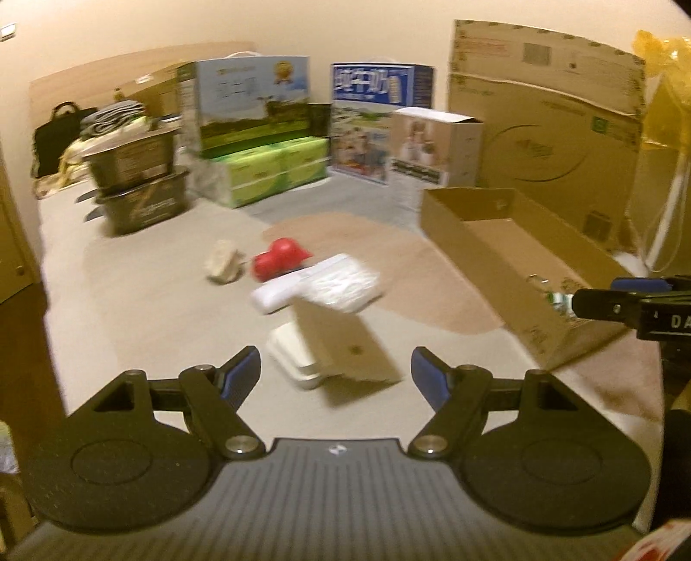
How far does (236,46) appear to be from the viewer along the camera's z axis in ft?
4.835

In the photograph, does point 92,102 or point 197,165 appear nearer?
point 197,165

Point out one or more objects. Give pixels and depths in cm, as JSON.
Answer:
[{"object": "white case", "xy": [294, 358], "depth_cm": 25.8}]

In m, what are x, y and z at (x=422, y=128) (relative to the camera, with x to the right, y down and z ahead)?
(0.144, -0.242, 0.490)

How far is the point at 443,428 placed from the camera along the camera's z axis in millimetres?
64

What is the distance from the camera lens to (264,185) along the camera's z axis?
604mm

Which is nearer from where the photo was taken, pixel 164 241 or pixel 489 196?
pixel 164 241

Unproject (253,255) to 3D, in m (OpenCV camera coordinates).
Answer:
(-0.117, -0.025, 0.445)

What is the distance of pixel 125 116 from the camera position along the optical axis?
0.883m

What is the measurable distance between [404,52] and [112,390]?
1.450 m

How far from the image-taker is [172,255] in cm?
44.6

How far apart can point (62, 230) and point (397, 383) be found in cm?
76.7

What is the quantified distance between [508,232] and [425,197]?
17.6 cm

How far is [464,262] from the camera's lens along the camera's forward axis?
0.399m

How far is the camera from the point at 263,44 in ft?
5.037

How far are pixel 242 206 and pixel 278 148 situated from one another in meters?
0.139

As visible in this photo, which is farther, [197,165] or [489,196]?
[197,165]

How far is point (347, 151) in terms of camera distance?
722 mm
